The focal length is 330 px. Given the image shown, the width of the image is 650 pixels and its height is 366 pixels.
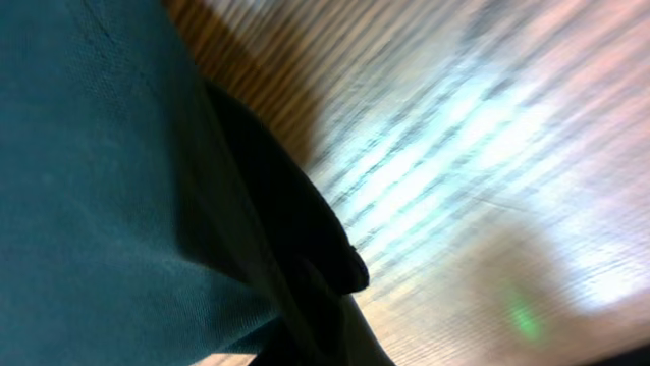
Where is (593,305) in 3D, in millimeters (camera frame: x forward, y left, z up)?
(162, -132, -60)

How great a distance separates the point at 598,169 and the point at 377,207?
0.080 m

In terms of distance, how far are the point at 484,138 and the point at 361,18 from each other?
0.057m

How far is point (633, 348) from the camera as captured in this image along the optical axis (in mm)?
169

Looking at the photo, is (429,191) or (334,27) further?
(429,191)

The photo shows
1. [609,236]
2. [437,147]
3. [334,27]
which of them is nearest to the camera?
[334,27]

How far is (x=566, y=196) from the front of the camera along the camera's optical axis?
12.6 centimetres

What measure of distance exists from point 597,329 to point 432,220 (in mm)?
124

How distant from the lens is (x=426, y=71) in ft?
0.327

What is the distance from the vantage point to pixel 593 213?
5.12 inches

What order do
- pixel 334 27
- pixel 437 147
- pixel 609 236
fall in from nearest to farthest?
pixel 334 27
pixel 437 147
pixel 609 236

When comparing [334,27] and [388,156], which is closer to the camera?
[334,27]

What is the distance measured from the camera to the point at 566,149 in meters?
0.115

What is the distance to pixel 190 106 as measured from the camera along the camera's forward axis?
0.102 m

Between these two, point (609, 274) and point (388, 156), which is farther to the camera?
point (609, 274)

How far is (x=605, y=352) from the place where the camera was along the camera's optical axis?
0.567 ft

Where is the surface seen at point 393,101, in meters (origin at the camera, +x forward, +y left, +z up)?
(0.105, -0.022, 0.026)

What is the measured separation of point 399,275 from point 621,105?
0.101 m

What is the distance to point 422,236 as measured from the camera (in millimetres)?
137

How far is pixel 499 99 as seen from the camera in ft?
0.343

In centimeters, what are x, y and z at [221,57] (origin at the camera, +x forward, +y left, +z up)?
(9.7, 3.1, 3.7)

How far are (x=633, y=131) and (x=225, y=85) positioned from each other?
0.442 feet
